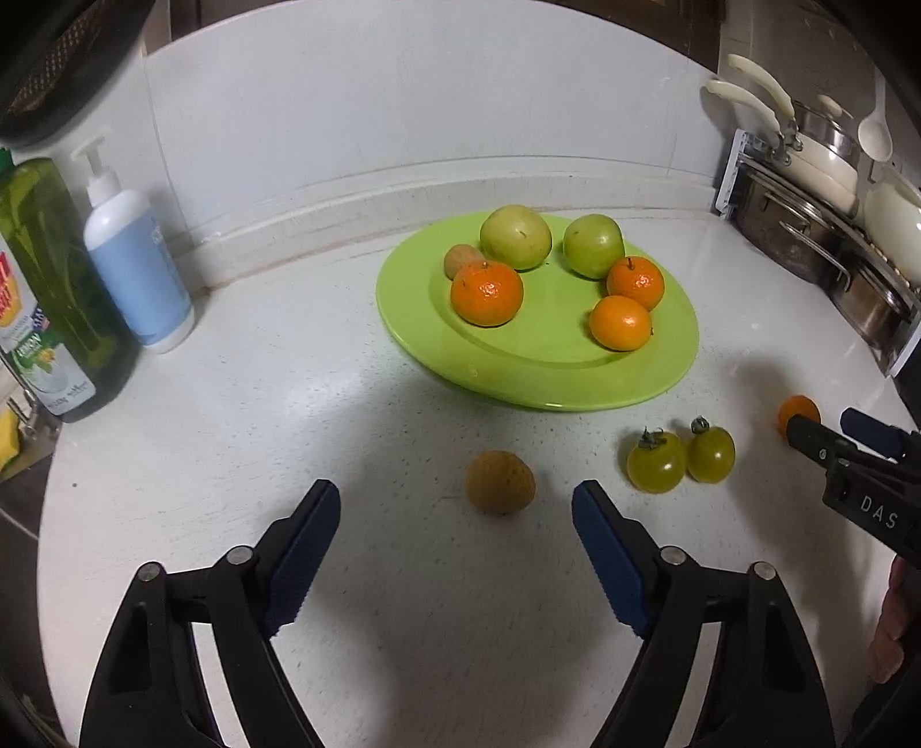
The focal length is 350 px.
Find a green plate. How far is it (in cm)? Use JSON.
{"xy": [518, 380], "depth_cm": 17.1}
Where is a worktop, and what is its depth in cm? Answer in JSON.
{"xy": [288, 415], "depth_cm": 17.8}
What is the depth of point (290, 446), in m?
0.165
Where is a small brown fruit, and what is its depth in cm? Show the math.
Position in the image: (500, 480)
Endpoints: (465, 483), (535, 483)
Size in the image = 535 - 465 = 70 px
Real size ≈ 2.8 cm
Distance from the camera = focal length · real size / size in the image = 350 · 2.8 / 70 = 14.0 cm
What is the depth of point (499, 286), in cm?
19.1
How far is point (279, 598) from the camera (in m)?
0.061
